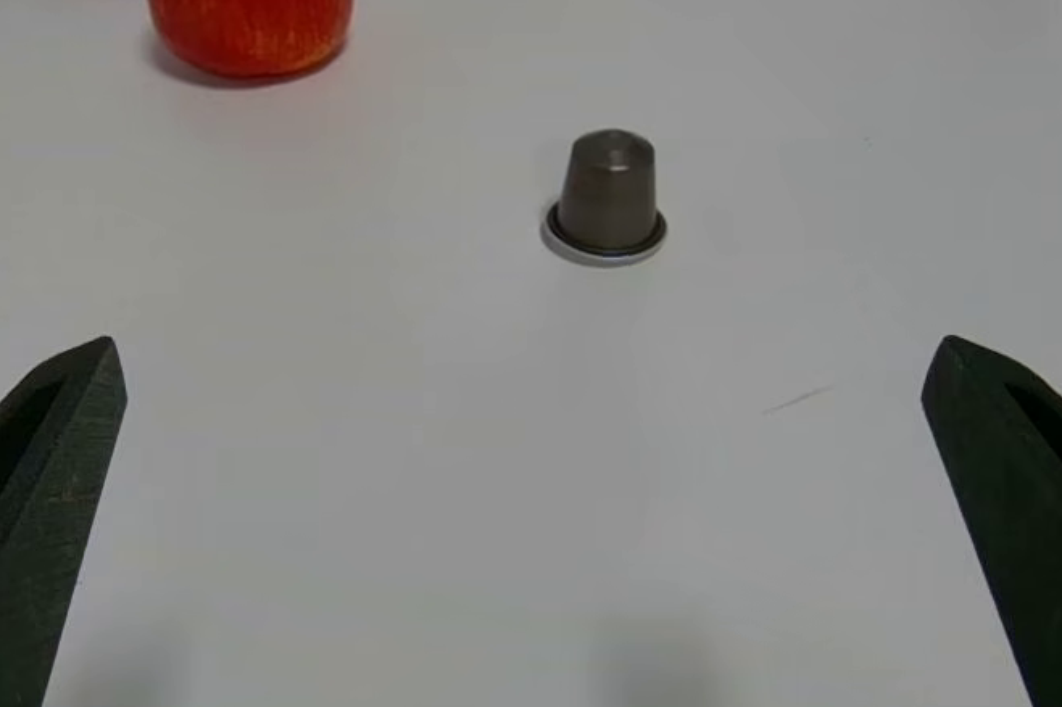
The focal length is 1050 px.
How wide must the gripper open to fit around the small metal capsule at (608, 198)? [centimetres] 3.1 cm
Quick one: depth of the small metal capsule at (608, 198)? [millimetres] 284 mm
